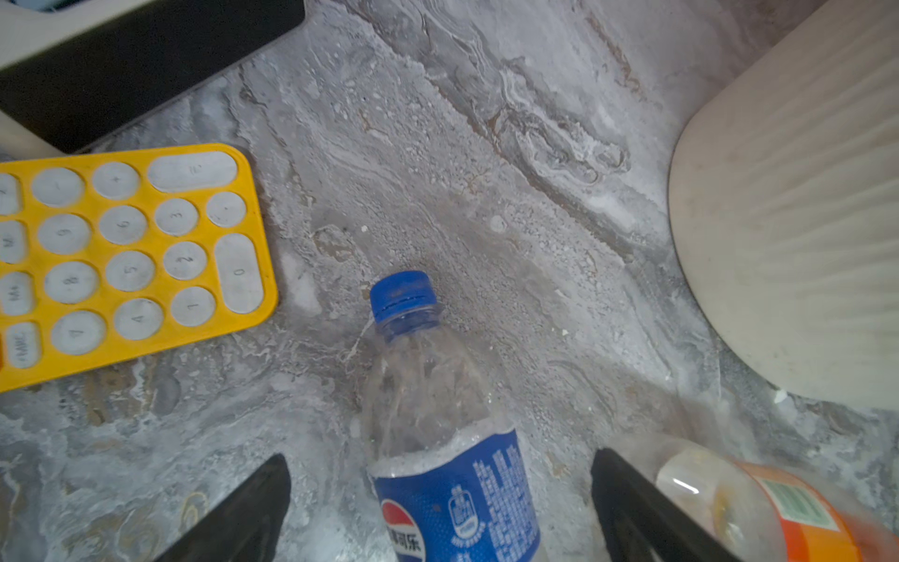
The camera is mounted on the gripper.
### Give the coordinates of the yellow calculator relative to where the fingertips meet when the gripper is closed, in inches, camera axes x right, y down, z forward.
(-5.0, -2.5, 1.5)

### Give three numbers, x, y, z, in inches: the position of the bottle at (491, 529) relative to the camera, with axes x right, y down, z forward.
(0.7, 3.2, 4.5)

